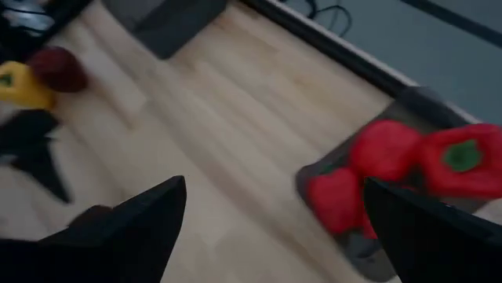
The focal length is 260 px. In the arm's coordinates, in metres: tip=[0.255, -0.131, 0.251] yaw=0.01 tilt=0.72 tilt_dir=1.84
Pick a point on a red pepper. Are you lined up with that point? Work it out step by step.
Red pepper: pixel (460, 152)
Spot straight below the gripper: (301, 217)
Offset right in the picture ≈ 0.149 m
Offset up in the picture ≈ 0.049 m
Picture right, in the arm's axes = (cos(yaw), sin(yaw)) = (cos(0.01), sin(0.01)) = (1.000, 0.010)
Picture up, in the arm's axes = (-sin(yaw), cos(yaw)) = (-0.010, 1.000)
Move = offset right × picture right + offset up × picture up = 0.149 × (1.000, 0.010) + 0.049 × (-0.010, 1.000) = (0.149, 0.050) m
New position = tip + move = (0.255, -0.131) + (0.149, 0.050) = (0.404, -0.081) m
Length of the move = √(0.149² + 0.050²) = 0.157 m
Lined up (within 0.02 m)? 0.157 ≥ 0.02, so no
